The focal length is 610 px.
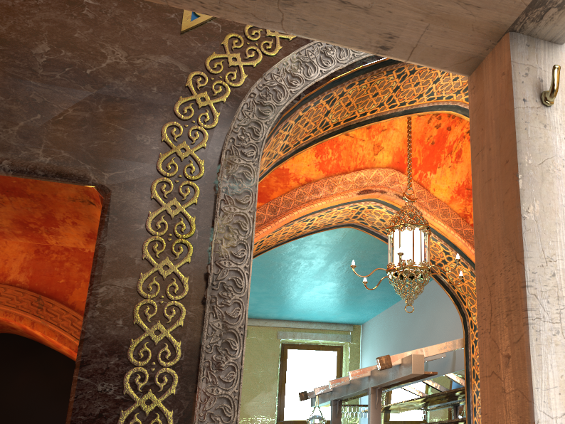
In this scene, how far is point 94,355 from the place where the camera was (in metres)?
3.19

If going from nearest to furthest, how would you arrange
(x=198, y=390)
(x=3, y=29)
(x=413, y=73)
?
(x=198, y=390), (x=3, y=29), (x=413, y=73)

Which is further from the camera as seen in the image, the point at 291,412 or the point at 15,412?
the point at 291,412

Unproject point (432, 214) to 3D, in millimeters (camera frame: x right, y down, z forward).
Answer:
(1854, 20, 7441)

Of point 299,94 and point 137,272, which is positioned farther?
point 299,94

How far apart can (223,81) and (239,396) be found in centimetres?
187

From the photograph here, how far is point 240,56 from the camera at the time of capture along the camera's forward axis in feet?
13.0

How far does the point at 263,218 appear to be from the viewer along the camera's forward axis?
7063 millimetres

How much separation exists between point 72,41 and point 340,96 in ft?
5.50

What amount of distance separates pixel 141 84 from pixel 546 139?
2721 millimetres

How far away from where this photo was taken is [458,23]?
165 cm

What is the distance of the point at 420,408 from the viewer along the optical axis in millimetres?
10595

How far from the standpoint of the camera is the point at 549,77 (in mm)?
1625

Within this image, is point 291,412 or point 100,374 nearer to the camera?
point 100,374

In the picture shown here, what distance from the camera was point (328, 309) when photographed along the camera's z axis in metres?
13.5

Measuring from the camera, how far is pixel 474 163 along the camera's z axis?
1745 millimetres

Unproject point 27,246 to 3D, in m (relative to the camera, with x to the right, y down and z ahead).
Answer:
(-2.38, 0.35, 6.52)

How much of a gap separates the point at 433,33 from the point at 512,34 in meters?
0.23

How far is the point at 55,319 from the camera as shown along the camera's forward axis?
20.6 feet

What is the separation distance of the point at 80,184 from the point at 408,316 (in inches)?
370

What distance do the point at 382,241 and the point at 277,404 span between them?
22.9 ft

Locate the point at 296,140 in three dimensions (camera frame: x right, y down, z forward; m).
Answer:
(0.10, -0.54, 4.72)

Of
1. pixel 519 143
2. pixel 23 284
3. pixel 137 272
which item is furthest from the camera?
pixel 23 284
